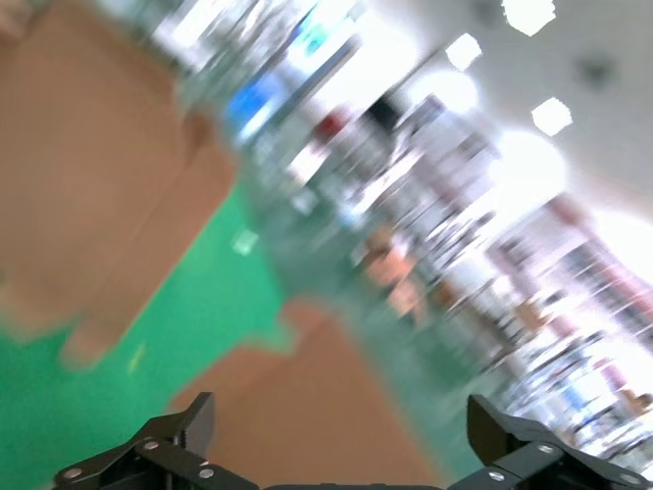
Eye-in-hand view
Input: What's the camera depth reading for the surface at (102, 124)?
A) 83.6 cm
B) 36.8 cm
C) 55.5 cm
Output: B)
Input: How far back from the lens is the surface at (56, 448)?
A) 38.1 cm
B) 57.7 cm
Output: A)
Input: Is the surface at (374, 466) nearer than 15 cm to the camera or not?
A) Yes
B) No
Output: B)
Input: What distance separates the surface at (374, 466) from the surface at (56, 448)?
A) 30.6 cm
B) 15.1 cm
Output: A)
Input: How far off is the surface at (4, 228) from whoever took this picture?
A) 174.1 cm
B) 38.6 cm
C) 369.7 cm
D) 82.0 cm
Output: B)
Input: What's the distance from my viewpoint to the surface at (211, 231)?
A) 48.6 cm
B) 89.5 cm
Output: B)
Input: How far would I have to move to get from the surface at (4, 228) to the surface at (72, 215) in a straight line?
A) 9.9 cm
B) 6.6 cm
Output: B)
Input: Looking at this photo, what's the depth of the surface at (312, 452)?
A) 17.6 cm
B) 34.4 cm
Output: B)
